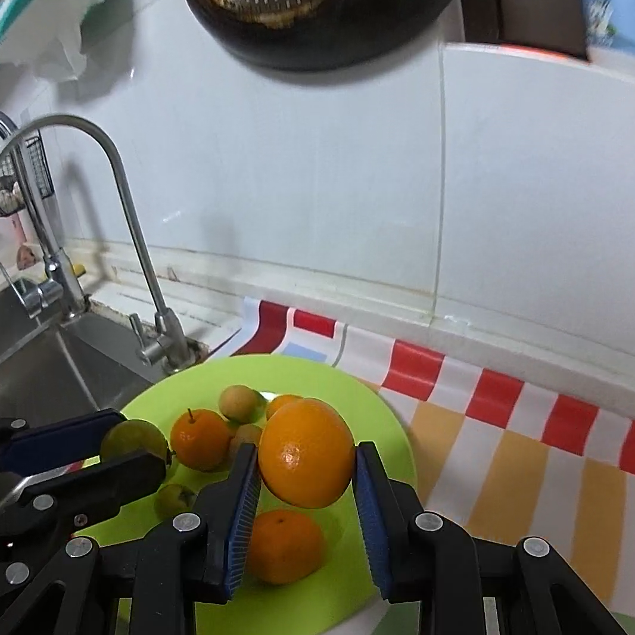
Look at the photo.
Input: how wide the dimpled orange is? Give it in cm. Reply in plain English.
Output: The estimated width of the dimpled orange is 3.1 centimetres.
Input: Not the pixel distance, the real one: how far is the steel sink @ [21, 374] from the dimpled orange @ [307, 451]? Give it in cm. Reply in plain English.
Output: The estimated distance from the dimpled orange to the steel sink is 47.7 centimetres.
